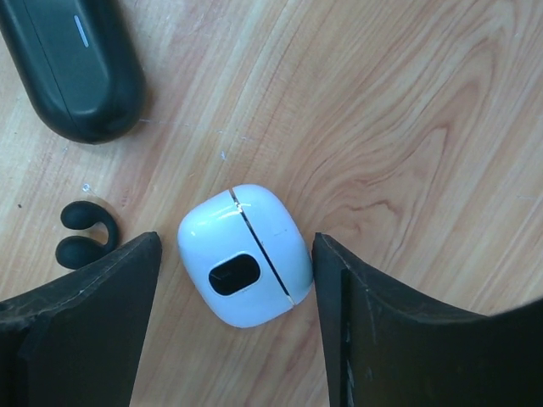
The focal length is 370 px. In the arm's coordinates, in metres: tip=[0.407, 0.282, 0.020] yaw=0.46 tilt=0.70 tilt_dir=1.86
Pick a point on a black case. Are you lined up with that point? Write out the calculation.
Black case: at (65, 36)
Going straight down, the gripper lands at: (231, 245)
Gap right in the picture: about -0.053 m
Gap up in the picture: about 0.076 m
Picture right, in the arm's axes = (cos(yaw), sin(yaw)) = (cos(0.46), sin(0.46)) = (0.896, 0.444)
Picture up, in the arm's axes = (-sin(yaw), cos(yaw)) = (-0.444, 0.896)
Move = gap right * picture right + gap up * picture up = -0.053 * (0.896, 0.444) + 0.076 * (-0.444, 0.896) = (-0.081, 0.045) m
New position = tip + move = (0.407, 0.282) + (-0.081, 0.045) = (0.326, 0.327) m
Length of the move = sqrt((-0.081)^2 + 0.045^2) = 0.093 m
Lined up (within 0.02 m)? 0.093 >= 0.02, so no
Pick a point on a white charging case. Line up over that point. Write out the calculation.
White charging case: at (243, 248)
Going straight down, the gripper lands at: (231, 245)
Gap right in the picture: about 0.002 m
Gap up in the picture: about 0.004 m
Picture right, in the arm's axes = (cos(yaw), sin(yaw)) = (cos(0.46), sin(0.46)) = (0.896, 0.444)
Picture up, in the arm's axes = (-sin(yaw), cos(yaw)) = (-0.444, 0.896)
Move = gap right * picture right + gap up * picture up = 0.002 * (0.896, 0.444) + 0.004 * (-0.444, 0.896) = (0.000, 0.004) m
New position = tip + move = (0.407, 0.282) + (0.000, 0.004) = (0.407, 0.286) m
Length of the move = sqrt(0.000^2 + 0.004^2) = 0.004 m
Lined up before the move (within 0.02 m)? 0.004 < 0.02, so yes
